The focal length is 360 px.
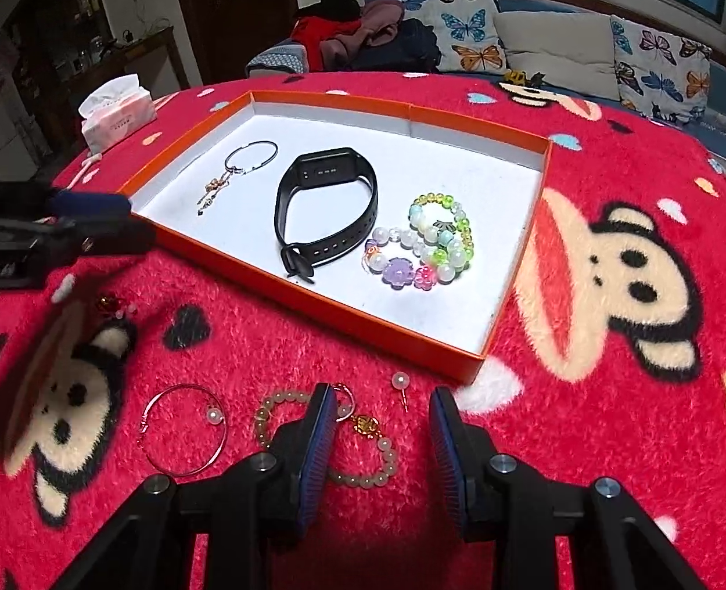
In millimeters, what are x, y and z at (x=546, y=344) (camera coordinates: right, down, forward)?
(91, 25, 160)

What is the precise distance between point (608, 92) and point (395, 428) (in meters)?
1.764

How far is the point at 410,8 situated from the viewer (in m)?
1.251

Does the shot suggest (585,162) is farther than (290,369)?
Yes

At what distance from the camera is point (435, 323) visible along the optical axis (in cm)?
17.5

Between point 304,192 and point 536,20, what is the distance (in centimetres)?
166.4

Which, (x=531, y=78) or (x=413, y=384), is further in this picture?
(x=531, y=78)

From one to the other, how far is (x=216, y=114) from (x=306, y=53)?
3.778 ft

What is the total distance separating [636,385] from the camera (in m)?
0.136

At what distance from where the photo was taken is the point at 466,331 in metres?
0.170

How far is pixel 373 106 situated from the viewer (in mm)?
280

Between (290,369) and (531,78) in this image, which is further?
(531,78)

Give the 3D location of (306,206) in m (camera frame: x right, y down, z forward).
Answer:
(-0.039, -0.061, 0.238)

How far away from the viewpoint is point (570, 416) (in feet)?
0.446

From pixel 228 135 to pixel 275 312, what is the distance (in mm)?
240

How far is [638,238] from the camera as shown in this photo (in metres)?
0.189

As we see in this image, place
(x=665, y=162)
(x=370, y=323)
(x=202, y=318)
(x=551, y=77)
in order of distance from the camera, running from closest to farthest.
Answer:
1. (x=370, y=323)
2. (x=202, y=318)
3. (x=665, y=162)
4. (x=551, y=77)

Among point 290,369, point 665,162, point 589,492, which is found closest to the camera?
point 589,492

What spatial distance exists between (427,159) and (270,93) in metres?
0.188

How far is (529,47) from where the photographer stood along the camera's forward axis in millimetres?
1211

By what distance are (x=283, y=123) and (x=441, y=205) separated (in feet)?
0.658

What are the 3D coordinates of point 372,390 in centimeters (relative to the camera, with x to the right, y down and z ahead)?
(0.4, 4.4, 15.9)

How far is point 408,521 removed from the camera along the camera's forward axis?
0.120m
